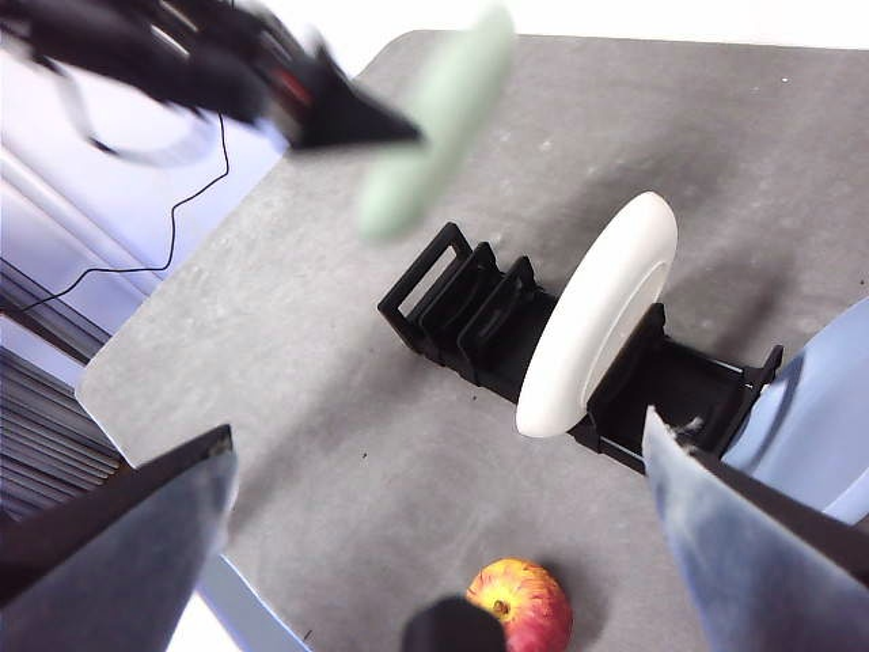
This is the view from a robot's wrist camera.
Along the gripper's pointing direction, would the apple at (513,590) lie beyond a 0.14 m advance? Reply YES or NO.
YES

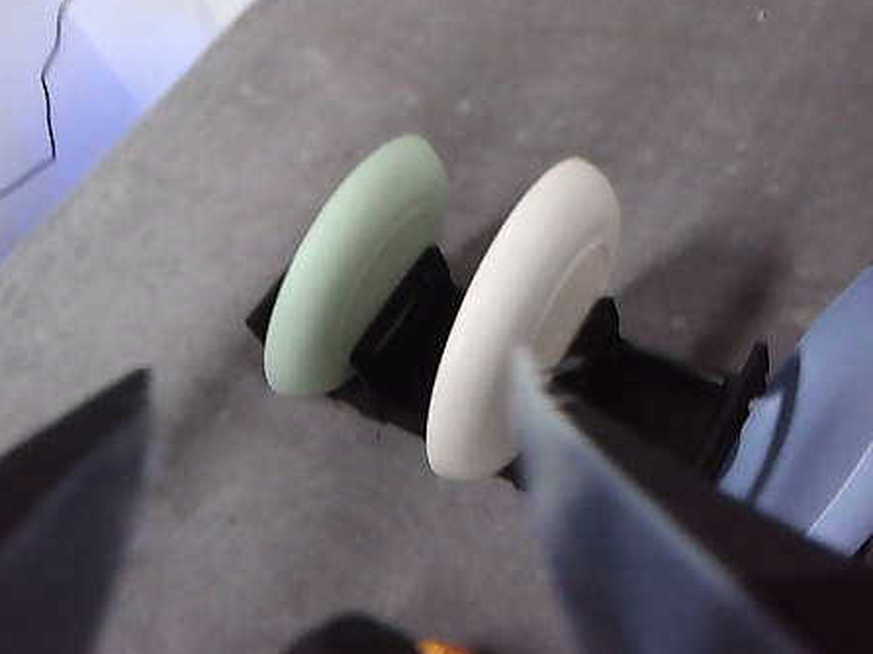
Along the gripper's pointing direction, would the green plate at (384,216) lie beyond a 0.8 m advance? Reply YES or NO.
NO

